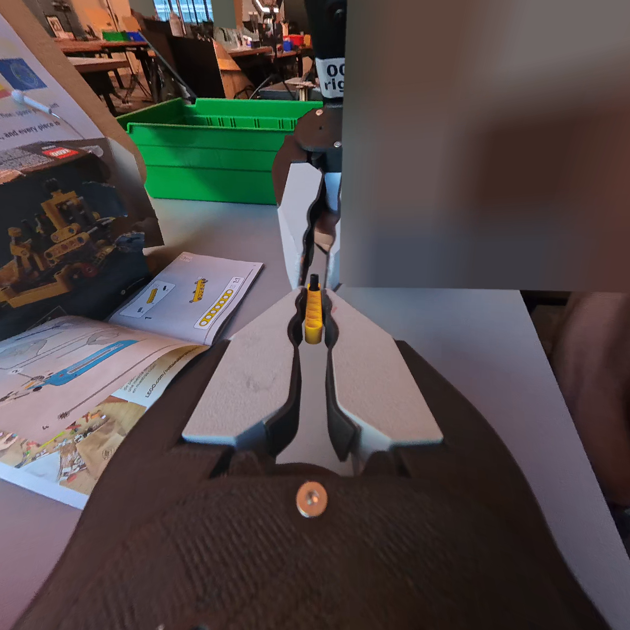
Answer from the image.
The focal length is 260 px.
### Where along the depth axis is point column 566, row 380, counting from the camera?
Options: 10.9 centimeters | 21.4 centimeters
21.4 centimeters

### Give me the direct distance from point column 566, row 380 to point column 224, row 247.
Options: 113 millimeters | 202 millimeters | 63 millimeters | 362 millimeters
362 millimeters

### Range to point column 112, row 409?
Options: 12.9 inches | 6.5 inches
6.5 inches

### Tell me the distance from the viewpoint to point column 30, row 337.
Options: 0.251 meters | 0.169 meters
0.169 meters

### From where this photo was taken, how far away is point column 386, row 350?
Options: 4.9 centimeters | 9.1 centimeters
9.1 centimeters

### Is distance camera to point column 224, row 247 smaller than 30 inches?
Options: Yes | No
Yes

